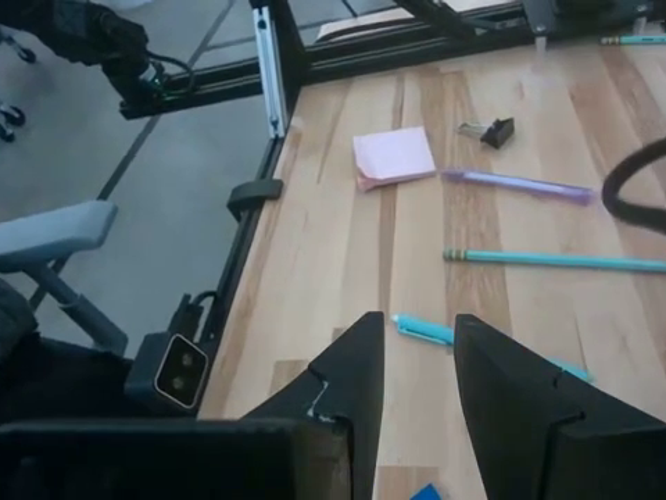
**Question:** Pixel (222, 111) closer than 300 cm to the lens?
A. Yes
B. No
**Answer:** A. Yes

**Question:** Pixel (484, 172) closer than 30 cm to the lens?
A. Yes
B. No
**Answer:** B. No

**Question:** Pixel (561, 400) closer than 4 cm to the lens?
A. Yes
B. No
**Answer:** B. No

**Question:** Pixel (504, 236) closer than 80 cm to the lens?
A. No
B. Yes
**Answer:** B. Yes

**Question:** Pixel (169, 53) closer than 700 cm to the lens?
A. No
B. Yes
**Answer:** B. Yes

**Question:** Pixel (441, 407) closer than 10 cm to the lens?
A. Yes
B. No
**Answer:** B. No

